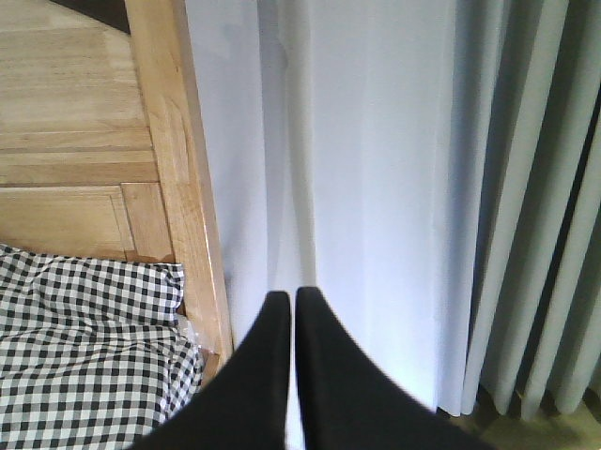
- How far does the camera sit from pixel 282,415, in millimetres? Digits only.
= 69
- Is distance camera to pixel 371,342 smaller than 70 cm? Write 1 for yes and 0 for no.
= 0
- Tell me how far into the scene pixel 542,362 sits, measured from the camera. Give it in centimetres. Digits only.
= 104.5
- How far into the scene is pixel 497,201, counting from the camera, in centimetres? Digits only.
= 88.9
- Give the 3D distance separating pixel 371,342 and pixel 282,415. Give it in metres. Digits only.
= 0.970
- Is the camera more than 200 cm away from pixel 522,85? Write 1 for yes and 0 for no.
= 0
